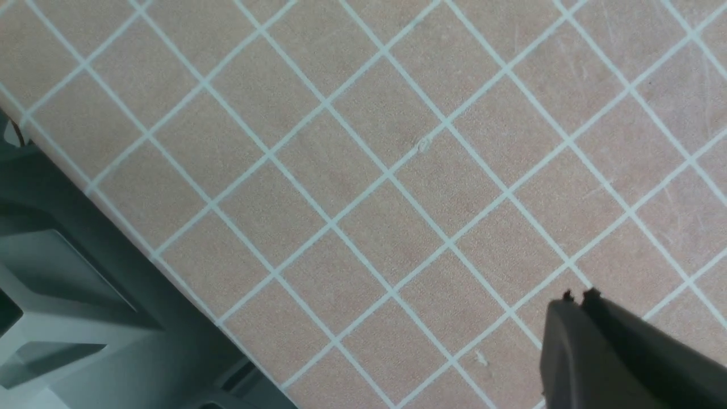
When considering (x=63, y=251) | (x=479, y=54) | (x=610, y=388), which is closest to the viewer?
(x=610, y=388)

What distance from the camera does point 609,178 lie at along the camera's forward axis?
0.275m

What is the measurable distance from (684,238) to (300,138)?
21.2 centimetres

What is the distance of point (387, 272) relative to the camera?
28.0 centimetres

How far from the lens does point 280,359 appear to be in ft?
0.933

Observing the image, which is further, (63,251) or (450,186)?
(63,251)

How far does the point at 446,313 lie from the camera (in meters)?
0.281

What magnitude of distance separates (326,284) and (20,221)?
360 millimetres

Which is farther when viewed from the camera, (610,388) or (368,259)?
(368,259)

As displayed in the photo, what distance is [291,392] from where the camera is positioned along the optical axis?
0.286 metres

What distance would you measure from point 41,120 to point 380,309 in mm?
209

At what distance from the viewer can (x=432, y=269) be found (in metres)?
0.279

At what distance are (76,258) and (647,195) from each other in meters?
0.510

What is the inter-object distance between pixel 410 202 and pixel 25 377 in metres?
0.316

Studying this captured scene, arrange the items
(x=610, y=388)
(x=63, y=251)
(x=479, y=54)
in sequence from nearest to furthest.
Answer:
(x=610, y=388) < (x=479, y=54) < (x=63, y=251)

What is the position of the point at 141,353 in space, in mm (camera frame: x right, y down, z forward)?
(-233, 139, 518)

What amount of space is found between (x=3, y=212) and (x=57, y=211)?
75mm

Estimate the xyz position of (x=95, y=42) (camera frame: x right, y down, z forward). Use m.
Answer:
(-0.148, -0.091, 0.274)

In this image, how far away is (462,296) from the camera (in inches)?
11.03

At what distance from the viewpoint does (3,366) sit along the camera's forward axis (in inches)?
13.96

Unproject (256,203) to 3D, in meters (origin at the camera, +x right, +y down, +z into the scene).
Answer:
(-0.064, -0.006, 0.278)

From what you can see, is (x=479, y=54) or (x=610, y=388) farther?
(x=479, y=54)

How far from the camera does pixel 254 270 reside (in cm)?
28.1
